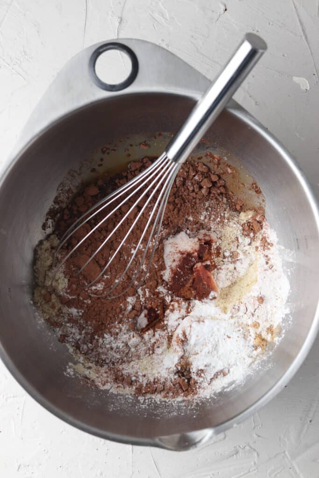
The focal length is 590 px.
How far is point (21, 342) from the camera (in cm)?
49.5
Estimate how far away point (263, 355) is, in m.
0.518
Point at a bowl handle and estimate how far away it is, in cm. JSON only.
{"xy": [93, 88], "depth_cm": 45.3}
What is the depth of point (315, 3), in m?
0.526
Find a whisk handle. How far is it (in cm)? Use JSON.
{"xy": [216, 97], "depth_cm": 41.3}
